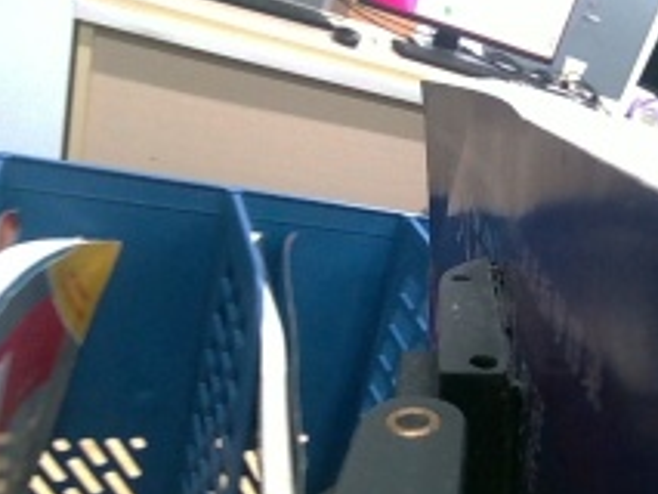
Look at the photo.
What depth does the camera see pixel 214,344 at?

30cm.

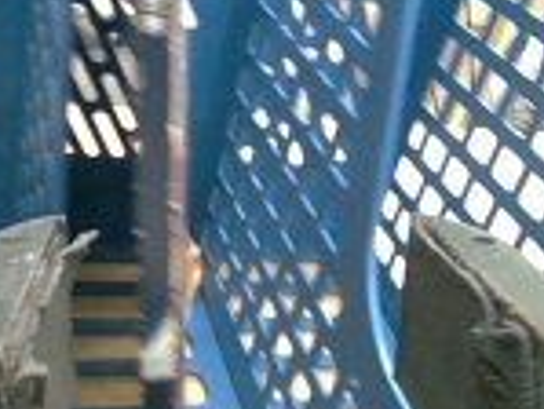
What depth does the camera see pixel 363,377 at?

21cm.

